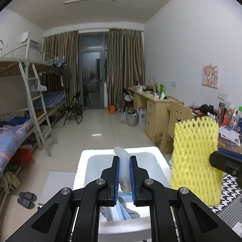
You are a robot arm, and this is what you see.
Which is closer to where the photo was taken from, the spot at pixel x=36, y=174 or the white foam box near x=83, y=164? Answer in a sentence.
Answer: The white foam box near x=83, y=164 is closer.
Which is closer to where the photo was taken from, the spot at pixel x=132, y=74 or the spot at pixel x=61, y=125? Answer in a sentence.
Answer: The spot at pixel x=61, y=125 is closer.
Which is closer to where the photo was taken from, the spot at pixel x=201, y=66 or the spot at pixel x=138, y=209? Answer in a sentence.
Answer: The spot at pixel x=138, y=209 is closer.
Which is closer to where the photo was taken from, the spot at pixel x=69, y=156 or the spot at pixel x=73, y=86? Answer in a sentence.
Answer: The spot at pixel x=69, y=156 is closer.
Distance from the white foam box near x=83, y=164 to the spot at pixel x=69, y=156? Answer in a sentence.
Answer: It's about 1.6 meters.
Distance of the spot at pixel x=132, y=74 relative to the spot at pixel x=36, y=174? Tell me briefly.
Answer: Just about 3.5 meters.
